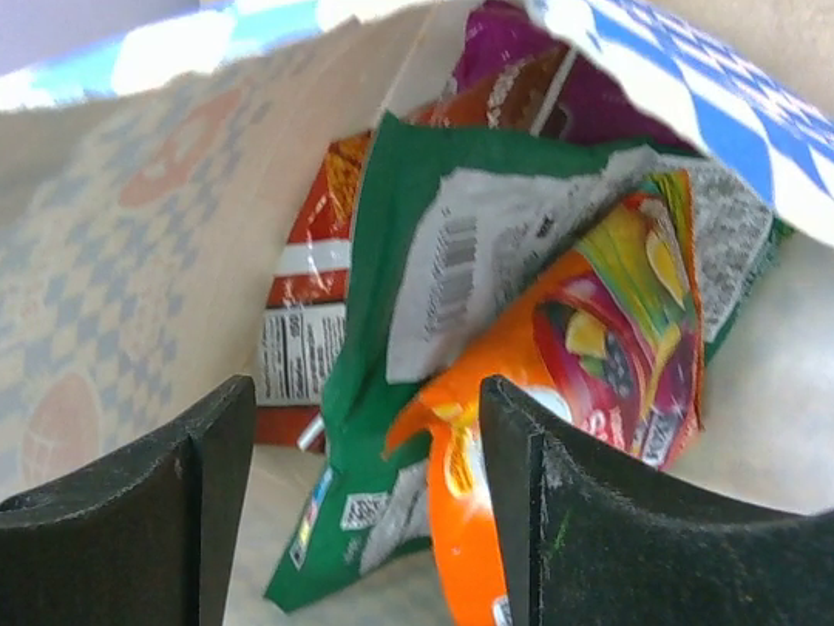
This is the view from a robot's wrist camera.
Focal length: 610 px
Which side of the green packet seen at column 363, row 518 would I tap, left or right as seen in the image, to move it closer to the red-orange snack packet seen at column 600, row 339? -> left
Moving the green packet seen at column 363, row 518 only sideways to close the gap with the red-orange snack packet seen at column 600, row 339, does it go right or left? -> right
